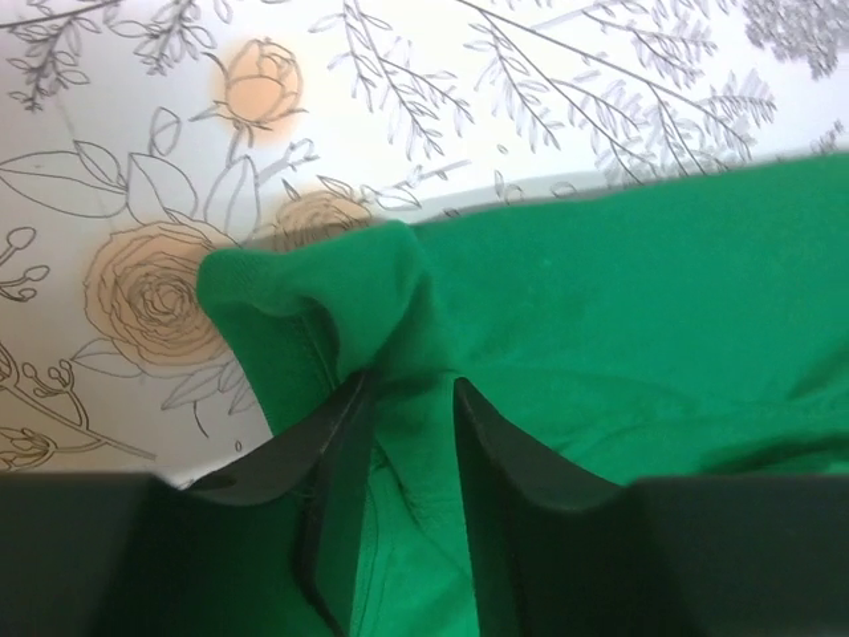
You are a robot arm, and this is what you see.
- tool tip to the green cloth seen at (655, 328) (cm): 8.9
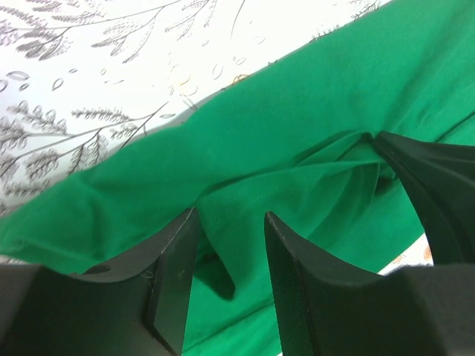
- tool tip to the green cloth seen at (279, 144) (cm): 6.3
